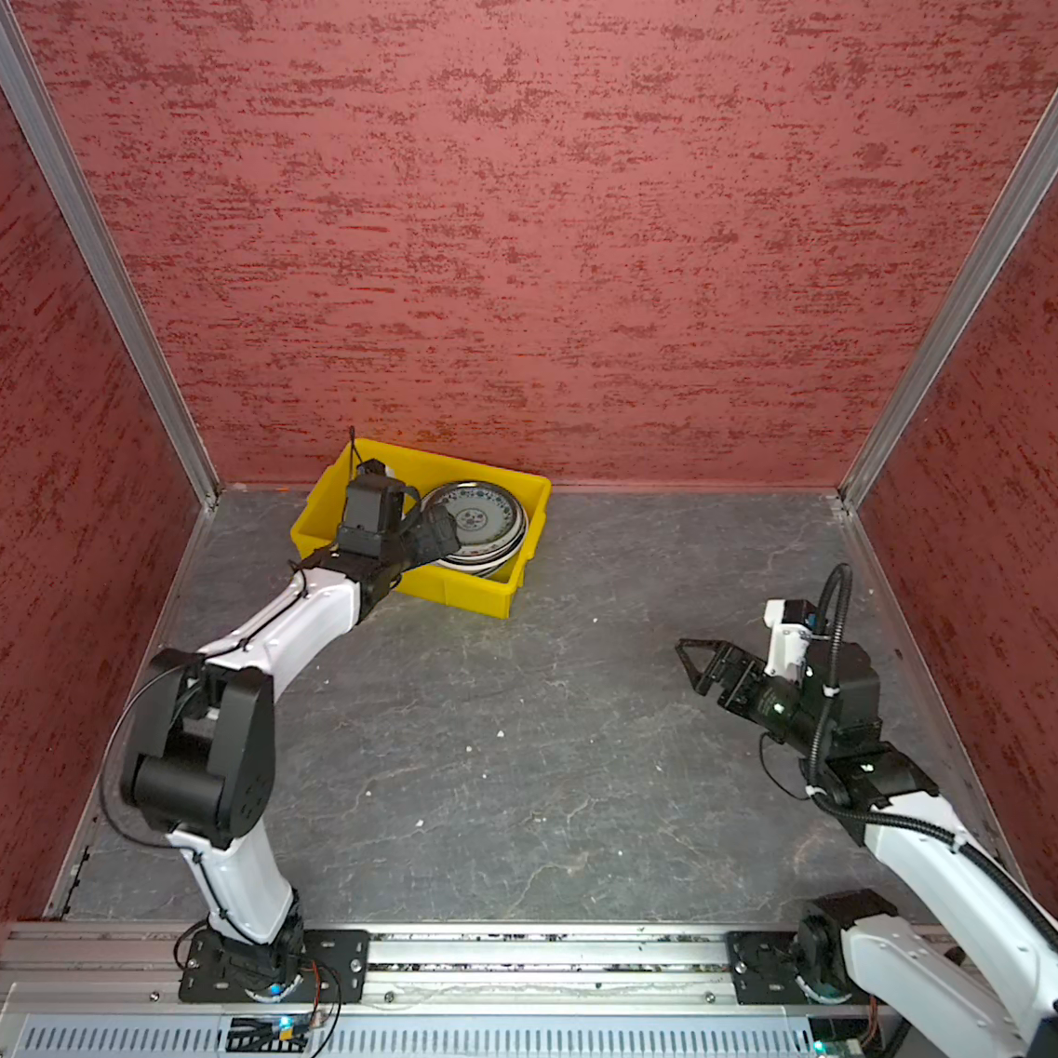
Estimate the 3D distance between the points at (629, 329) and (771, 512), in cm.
45.0
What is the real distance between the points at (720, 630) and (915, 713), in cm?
28.9
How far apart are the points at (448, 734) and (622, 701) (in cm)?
25.5
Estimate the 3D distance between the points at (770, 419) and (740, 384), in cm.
10.7
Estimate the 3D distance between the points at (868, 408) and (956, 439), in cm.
16.9
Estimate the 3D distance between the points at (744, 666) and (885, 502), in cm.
66.9
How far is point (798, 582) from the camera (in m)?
1.12
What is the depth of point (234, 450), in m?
1.23
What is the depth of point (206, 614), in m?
1.07
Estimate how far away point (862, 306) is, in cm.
100.4
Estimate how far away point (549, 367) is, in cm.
107.6
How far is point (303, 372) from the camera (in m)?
1.09
